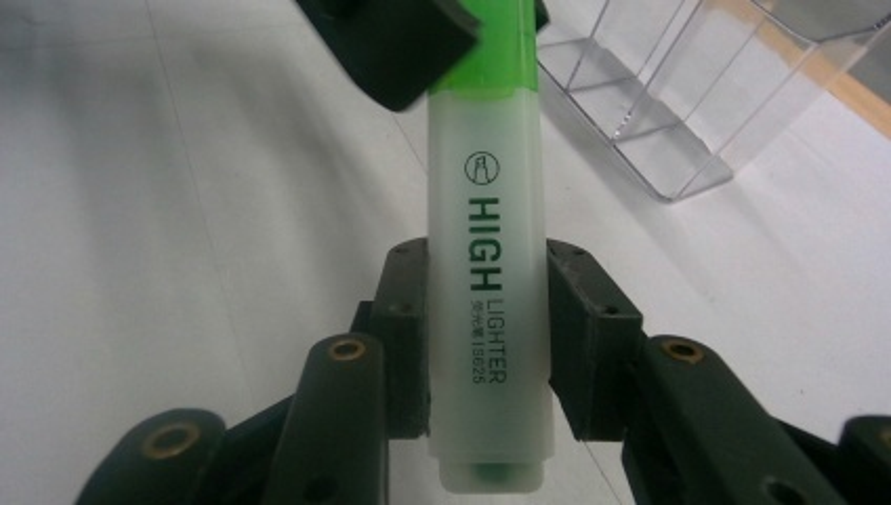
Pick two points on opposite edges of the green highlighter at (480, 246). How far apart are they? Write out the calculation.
Real size ~ 2.1 cm
Edges: (430, 247), (545, 245)
Apparent size = sqrt((545 - 430)**2 + (247 - 245)**2) = 115 px
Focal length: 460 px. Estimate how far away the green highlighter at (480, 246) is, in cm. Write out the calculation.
Distance from the camera = focal length * real size / apparent size = 460 * 2.1 / 115 = 8.4 cm
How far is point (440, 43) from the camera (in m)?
0.079
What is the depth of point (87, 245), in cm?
15.8
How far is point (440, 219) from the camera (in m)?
0.082
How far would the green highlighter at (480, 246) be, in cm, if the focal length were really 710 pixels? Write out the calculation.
Distance from the camera = focal length * real size / apparent size = 710 * 2.1 / 115 = 13.0 cm
